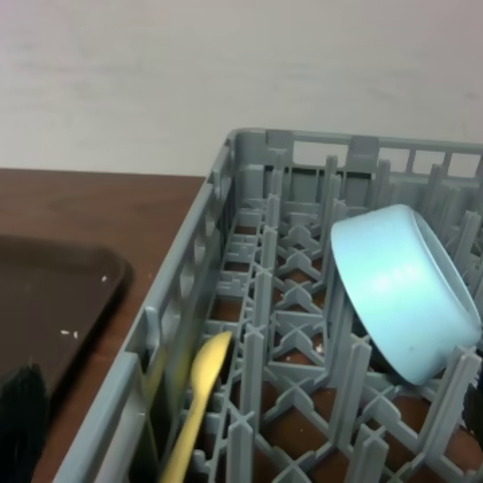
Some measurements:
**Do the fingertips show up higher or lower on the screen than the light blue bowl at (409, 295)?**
Lower

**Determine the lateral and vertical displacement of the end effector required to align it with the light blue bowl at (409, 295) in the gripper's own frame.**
Right: 9cm, then down: 6cm

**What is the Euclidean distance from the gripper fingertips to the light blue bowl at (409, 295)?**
Around 17cm

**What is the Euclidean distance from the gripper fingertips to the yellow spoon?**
Around 19cm

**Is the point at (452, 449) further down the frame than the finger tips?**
Yes

